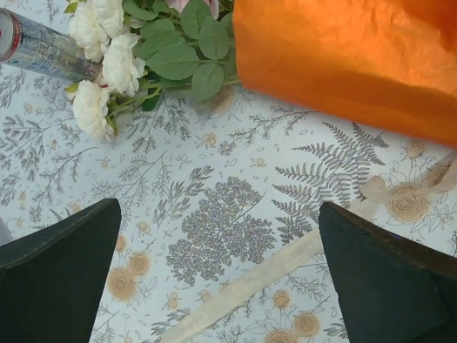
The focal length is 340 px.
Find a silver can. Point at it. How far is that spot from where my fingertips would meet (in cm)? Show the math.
Where the fingertips would meet: at (218, 209), depth: about 14.9 cm
Silver can: at (10, 38), depth: about 32.7 cm
Forward = object depth - fingertip depth = 32.7 - 14.9 = 17.8 cm
Right of the fingertips: about -20.2 cm
Down from the fingertips: about -14.3 cm
Distance = sqrt(forward^2 + right^2 + down^2) = sqrt(17.8^2 + (-20.2)^2 + (-14.3)^2) = 30.5 cm
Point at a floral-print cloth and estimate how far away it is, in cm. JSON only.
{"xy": [217, 190], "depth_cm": 41.1}
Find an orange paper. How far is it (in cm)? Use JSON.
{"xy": [370, 49], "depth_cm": 26.2}
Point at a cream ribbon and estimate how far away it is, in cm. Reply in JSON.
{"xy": [296, 253], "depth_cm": 38.7}
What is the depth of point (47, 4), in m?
0.47
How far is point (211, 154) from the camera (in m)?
0.41
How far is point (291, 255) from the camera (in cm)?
38.9
